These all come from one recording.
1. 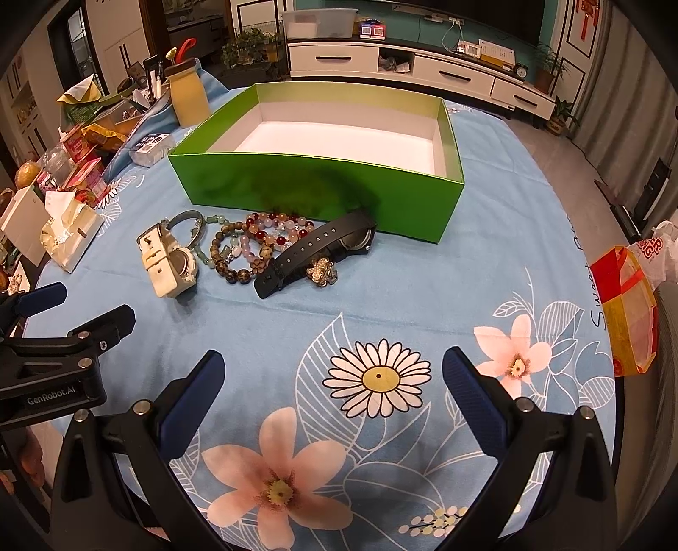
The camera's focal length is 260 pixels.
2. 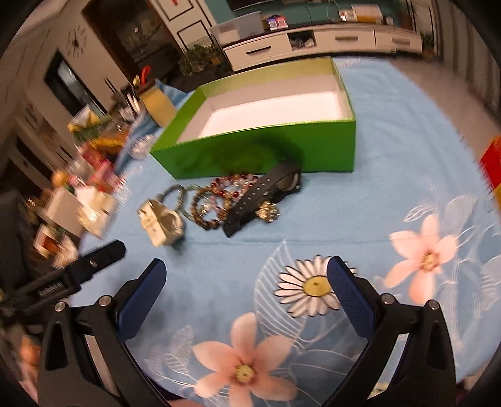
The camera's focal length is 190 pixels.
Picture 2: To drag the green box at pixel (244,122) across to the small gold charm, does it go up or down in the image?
down
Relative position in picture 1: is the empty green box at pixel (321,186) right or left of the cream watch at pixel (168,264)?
right
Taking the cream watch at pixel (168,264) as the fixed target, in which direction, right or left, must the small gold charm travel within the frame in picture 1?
left
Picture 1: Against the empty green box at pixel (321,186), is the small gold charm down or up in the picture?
down
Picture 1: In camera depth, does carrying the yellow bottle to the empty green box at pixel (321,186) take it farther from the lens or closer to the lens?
closer
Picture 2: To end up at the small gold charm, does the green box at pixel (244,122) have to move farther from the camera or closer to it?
closer
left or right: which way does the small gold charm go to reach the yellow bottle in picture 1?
left
